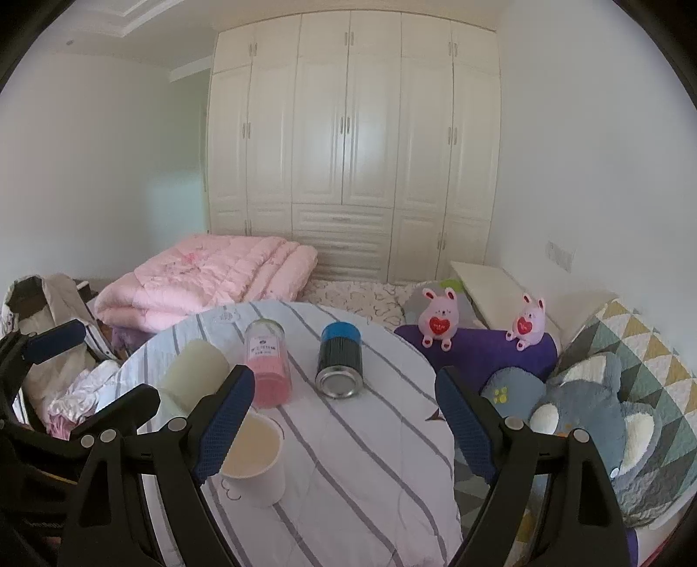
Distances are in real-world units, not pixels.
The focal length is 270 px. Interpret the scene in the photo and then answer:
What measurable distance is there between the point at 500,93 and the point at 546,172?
3.074 feet

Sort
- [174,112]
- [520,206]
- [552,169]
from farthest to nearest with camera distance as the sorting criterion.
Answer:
[174,112], [520,206], [552,169]

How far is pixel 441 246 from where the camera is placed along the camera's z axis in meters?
1.969

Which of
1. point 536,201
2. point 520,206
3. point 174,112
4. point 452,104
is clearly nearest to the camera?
point 536,201

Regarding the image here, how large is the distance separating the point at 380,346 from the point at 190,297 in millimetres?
814

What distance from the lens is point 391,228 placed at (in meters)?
1.969

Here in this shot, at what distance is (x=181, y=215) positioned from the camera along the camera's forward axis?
2.557m

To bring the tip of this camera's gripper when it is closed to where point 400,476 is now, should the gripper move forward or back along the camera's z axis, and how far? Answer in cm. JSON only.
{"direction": "forward", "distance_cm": 11.9}

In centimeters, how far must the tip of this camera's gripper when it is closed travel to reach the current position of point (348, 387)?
23.3

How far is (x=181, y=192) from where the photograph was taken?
247.2cm

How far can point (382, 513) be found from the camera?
0.681 feet

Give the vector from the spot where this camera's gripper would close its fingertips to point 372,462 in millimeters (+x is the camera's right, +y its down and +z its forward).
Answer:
(32, 150, 138)

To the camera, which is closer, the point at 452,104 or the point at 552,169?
the point at 552,169

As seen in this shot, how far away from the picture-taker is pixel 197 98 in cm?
223.2

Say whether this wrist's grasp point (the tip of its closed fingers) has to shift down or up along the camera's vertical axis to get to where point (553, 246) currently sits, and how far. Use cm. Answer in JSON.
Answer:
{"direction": "up", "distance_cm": 30.4}

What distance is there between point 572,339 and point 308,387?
2.670 feet

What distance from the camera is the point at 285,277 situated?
4.245ft

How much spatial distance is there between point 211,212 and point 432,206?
1835 millimetres

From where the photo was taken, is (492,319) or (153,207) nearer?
(492,319)

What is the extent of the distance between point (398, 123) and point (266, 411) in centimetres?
197.2

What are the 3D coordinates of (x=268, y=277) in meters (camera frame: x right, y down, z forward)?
(-0.354, -0.104, 1.245)

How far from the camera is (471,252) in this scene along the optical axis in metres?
1.947

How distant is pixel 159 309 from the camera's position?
0.933 m

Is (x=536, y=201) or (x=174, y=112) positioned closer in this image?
(x=536, y=201)

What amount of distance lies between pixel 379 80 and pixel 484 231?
1.403m

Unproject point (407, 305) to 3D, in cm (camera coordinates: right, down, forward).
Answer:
(32.9, 3.3, 136.8)

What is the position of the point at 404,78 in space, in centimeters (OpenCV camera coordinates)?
(44.2, -160.6, 143.2)
